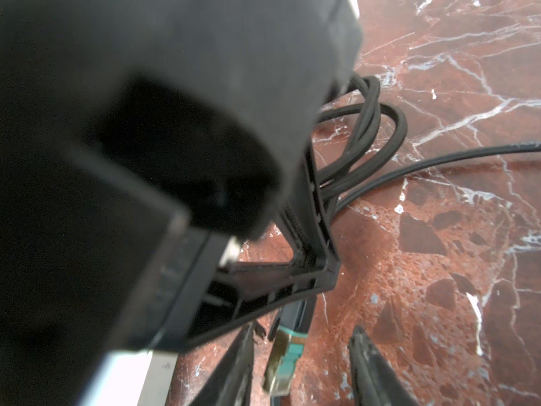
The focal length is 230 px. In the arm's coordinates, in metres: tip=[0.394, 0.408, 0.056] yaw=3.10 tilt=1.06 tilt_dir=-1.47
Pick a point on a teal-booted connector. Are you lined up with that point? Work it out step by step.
Teal-booted connector: pixel (290, 340)
Spot straight below the gripper: (296, 335)
Offset right in the picture ≈ -0.001 m
Offset up in the picture ≈ -0.002 m
Picture right, in the arm's axes = (cos(yaw), sin(yaw)) = (cos(3.10), sin(3.10)) = (-0.999, 0.042)
Picture up, in the arm's axes = (-sin(yaw), cos(yaw)) = (-0.042, -0.999)
Move = offset right * picture right + offset up * picture up = -0.001 * (-0.999, 0.042) + (-0.002) * (-0.042, -0.999) = (0.001, 0.002) m
Goal = tip + move = (0.394, 0.408) + (0.001, 0.002) = (0.395, 0.410) m
Distance to move = sqrt(0.001^2 + 0.002^2) = 0.002 m
Lined up (within 0.02 m)? 0.002 < 0.02, so yes
